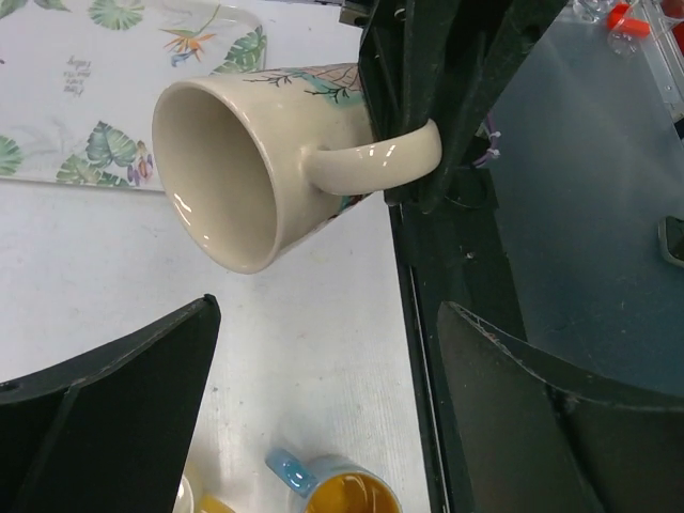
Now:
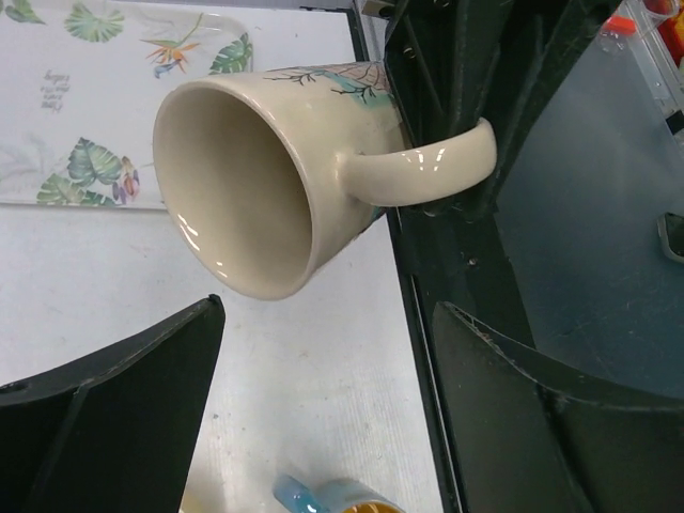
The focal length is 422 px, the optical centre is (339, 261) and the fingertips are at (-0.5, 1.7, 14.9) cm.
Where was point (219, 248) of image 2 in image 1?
[209, 229]
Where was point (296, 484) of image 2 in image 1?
[288, 455]
